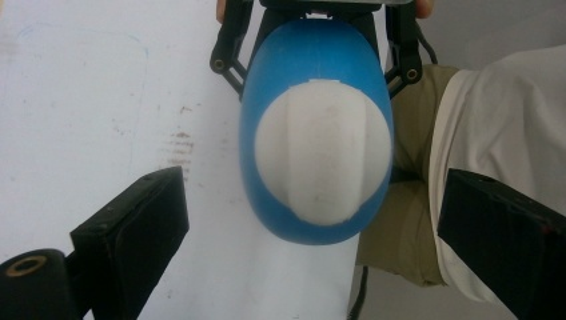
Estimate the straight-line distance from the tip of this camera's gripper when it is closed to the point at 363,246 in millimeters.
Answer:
436

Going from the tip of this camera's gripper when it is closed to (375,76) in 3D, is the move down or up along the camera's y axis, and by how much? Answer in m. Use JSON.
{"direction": "up", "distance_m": 0.036}

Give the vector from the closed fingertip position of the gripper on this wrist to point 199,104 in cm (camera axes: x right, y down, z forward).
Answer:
(-11.6, -7.8, 25.5)

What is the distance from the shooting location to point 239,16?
13.7cm

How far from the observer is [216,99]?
36.8 cm

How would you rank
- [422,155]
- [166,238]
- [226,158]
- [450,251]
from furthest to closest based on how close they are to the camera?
1. [422,155]
2. [450,251]
3. [226,158]
4. [166,238]

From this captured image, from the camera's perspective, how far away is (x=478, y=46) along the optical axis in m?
1.026

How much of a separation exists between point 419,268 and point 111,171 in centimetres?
49.4

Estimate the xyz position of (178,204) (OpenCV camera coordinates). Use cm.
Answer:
(-3.3, 1.4, 9.1)

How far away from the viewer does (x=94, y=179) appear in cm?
36.7

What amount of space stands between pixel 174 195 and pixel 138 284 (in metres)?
0.027

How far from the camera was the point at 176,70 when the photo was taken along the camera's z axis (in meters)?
0.370

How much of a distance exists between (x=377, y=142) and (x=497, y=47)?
4.162 feet

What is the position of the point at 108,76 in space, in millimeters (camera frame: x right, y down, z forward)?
(-225, -108, 371)

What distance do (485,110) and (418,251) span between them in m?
0.237

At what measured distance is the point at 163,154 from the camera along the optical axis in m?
0.367

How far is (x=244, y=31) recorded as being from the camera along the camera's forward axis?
14.8 centimetres

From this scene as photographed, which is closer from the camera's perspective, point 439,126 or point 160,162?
point 160,162

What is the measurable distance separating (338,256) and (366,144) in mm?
320

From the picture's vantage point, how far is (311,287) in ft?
1.182

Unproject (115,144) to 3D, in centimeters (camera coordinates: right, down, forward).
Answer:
(-21.4, -2.0, 36.8)

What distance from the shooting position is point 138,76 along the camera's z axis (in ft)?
1.215

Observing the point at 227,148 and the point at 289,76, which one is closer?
the point at 289,76

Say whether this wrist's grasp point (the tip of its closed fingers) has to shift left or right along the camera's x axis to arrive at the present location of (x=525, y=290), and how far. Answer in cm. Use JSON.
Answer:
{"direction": "right", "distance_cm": 4.6}

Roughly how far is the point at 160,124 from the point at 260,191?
0.328 m

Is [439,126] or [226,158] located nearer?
[226,158]

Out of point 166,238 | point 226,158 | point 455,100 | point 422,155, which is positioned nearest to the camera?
point 166,238
